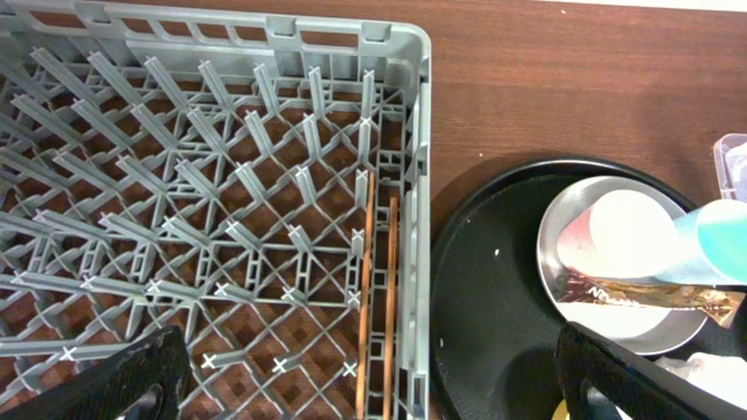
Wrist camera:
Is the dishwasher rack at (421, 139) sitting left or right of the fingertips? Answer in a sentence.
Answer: Relative to the gripper, the dishwasher rack at (421, 139) is on the right.
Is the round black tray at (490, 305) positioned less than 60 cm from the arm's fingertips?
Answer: Yes.
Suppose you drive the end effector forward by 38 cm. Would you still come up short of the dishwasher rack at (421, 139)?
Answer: No.
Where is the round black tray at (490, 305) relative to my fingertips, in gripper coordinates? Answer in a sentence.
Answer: In the end effector's own frame, reaching the round black tray at (490, 305) takes a move of 12.2 cm right, 18.9 cm down and 23.9 cm forward.
